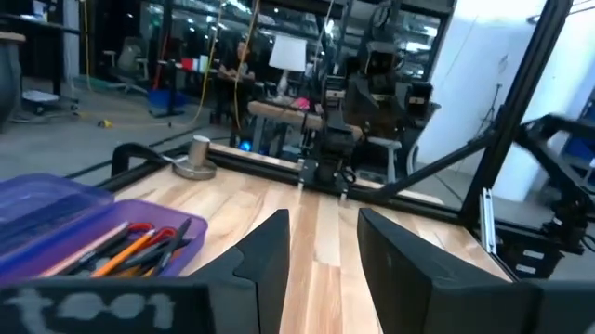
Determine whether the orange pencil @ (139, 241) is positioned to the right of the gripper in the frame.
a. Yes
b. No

b. No

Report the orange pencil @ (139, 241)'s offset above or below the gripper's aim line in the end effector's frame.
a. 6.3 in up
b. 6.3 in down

b. 6.3 in down

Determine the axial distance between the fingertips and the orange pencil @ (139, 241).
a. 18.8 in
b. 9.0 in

b. 9.0 in

